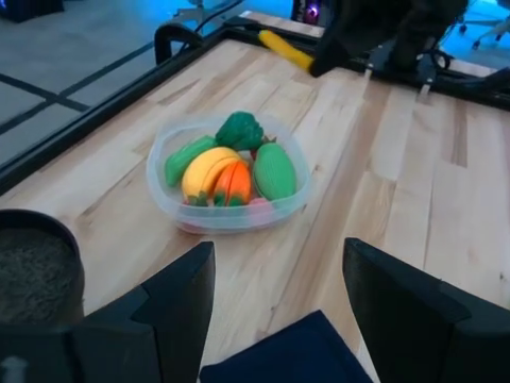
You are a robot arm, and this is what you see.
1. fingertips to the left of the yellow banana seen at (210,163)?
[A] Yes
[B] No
B
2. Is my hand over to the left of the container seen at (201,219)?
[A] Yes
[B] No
B
